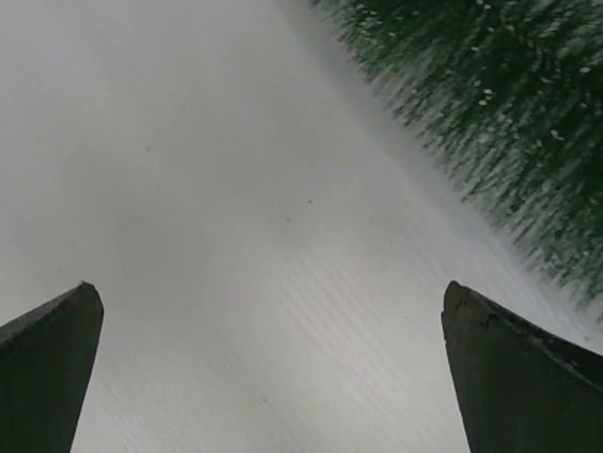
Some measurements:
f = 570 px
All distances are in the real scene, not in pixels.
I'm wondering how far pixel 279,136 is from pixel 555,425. Roughly 22.4 centimeters
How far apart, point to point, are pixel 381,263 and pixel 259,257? Roughly 6.4 centimeters
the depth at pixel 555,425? Roughly 9.1 centimeters
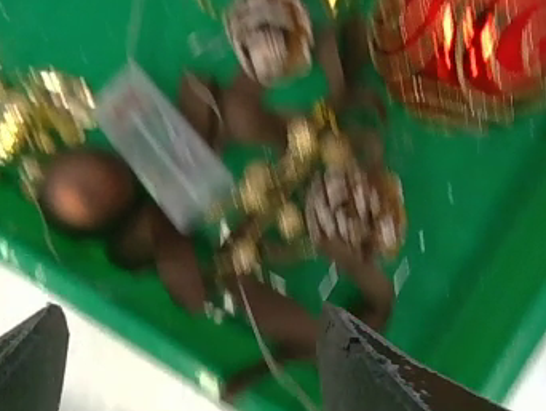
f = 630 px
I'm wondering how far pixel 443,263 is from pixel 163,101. Roughly 15.2 centimeters
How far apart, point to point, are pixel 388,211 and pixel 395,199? Roughly 0.7 centimeters
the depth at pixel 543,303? Roughly 23.6 centimeters
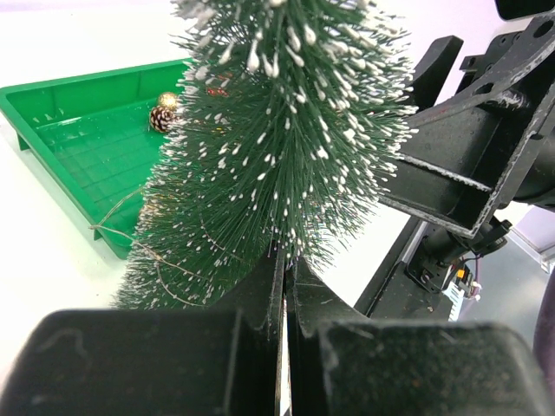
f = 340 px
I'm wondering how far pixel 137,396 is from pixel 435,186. Roughly 16.5 centimeters
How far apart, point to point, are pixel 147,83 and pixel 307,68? Roughly 49.9 centimeters
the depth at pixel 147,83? Roughly 52.0 centimeters
